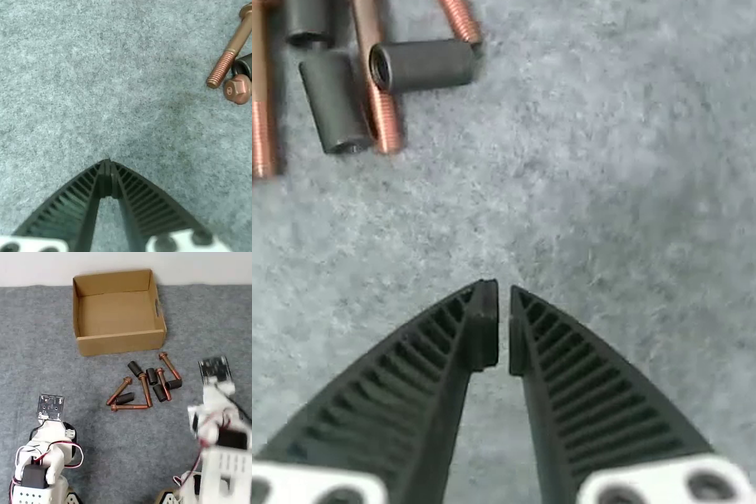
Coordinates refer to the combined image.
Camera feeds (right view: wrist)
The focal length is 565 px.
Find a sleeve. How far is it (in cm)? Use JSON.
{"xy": [422, 64], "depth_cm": 20.3}
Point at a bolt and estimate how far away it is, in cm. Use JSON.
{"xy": [366, 39], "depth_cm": 21.3}
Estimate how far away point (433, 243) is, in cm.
21.0
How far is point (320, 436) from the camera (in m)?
0.08
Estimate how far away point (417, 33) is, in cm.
22.4
